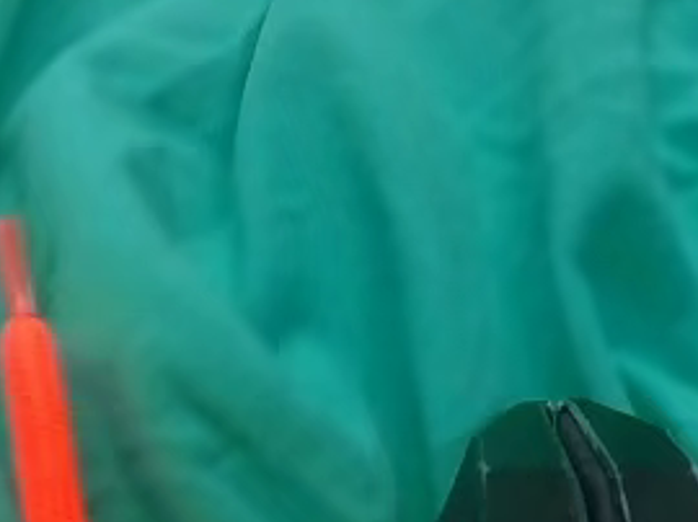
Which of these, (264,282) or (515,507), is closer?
(515,507)

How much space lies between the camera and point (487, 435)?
0.257ft

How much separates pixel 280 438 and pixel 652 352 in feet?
0.129

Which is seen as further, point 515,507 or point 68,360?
point 68,360

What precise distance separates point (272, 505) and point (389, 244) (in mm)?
30

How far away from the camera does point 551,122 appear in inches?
4.40

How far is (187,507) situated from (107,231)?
0.032m

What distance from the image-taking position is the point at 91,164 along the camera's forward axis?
11.5 centimetres

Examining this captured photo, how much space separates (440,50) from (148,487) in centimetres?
6.1

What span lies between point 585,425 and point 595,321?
2.4 cm

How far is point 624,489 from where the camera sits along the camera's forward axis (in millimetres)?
71

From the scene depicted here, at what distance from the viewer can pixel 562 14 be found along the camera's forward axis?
0.388 feet

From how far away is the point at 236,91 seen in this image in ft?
0.412

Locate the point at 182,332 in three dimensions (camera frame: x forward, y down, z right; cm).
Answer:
(9.9, 0.7, -1.6)

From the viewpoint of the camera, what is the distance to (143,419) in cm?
9.5

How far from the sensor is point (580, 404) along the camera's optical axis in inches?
3.18

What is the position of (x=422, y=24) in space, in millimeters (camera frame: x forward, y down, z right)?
(123, -28, 9)

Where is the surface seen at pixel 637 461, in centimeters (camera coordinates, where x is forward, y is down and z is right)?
(7.5, 1.5, 2.2)

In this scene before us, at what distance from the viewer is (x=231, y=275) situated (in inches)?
4.32

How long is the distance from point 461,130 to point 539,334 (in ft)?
0.088
